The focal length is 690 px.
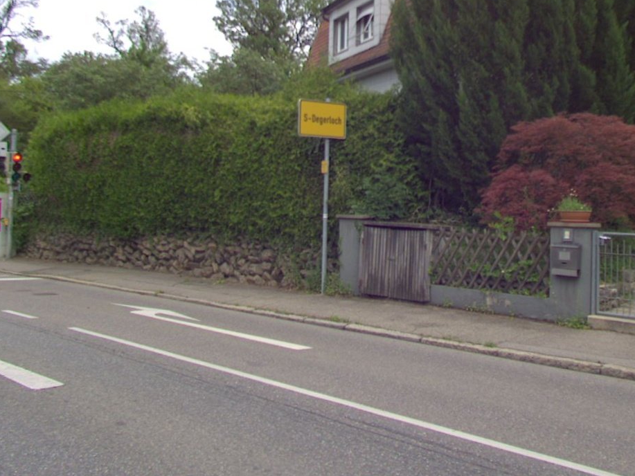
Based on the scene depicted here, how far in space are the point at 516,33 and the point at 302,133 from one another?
381 centimetres

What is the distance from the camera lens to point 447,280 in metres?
10.4

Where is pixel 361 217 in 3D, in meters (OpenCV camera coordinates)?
(0.74, -0.33, 11.51)

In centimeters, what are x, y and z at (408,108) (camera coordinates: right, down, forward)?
(156, -215, 1160)

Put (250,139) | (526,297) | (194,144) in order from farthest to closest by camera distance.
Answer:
(194,144), (250,139), (526,297)

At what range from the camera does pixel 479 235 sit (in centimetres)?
999

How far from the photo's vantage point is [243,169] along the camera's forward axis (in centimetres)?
1335

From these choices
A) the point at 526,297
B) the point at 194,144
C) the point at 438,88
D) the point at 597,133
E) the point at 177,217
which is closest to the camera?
the point at 526,297

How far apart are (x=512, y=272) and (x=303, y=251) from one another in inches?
165

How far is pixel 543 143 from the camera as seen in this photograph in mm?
10431

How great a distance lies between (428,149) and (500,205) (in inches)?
70.7

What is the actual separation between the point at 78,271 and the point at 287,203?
6.93 meters

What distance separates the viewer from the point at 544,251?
9.29 m

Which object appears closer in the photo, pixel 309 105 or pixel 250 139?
pixel 309 105

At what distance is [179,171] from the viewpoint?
14.8 metres

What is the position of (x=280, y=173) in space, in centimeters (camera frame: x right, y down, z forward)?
(-67, -116, 1264)

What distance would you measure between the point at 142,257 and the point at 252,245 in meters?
4.15

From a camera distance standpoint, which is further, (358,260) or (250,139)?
(250,139)

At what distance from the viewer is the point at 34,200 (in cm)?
2044

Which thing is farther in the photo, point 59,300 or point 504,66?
point 59,300

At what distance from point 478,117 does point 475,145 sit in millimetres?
438

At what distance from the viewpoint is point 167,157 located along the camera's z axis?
14901 mm

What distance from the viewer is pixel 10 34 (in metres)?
66.6
